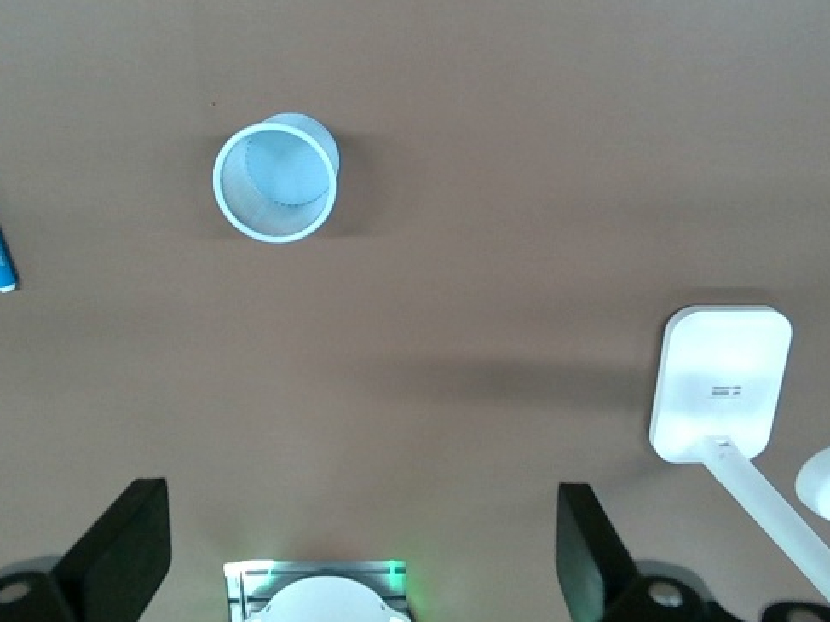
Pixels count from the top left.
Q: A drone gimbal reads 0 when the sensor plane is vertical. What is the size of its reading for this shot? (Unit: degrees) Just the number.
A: 67
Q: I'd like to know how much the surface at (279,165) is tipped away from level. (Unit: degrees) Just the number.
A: 1
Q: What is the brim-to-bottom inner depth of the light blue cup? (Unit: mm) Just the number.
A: 91
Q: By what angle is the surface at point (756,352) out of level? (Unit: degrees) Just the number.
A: 2
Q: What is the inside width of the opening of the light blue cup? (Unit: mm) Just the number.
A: 82
